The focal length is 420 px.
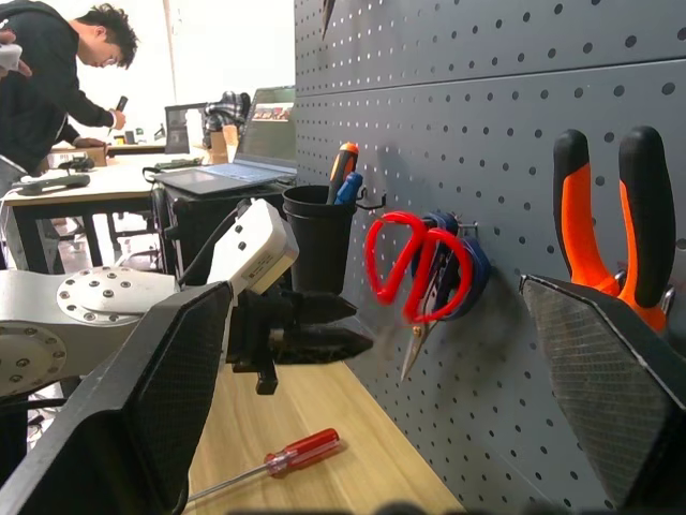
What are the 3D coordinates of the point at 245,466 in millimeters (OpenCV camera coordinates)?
(-100, 225, 453)

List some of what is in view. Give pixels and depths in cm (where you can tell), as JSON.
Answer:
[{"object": "person", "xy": [54, 75]}, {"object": "red-handled screwdriver", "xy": [306, 452], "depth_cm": 45.4}]

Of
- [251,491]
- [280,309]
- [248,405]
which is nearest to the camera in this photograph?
[280,309]

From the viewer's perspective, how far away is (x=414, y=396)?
46.2 cm

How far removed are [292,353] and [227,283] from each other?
0.205 meters

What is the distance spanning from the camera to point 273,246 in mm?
251

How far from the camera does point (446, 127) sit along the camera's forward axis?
354mm

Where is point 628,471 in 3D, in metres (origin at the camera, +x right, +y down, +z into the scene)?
(0.047, 0.035, 0.068)

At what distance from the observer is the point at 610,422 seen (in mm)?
72

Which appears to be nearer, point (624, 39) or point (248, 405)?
point (624, 39)

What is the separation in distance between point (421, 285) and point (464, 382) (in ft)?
0.327

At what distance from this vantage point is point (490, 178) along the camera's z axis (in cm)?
31.4

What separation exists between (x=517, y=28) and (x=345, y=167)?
27.5 centimetres

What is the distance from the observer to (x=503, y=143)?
0.988 ft

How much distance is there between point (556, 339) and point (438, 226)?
254 mm

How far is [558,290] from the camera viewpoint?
0.298ft

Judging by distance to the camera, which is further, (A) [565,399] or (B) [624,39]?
(B) [624,39]

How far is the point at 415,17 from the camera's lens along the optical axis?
35.8cm
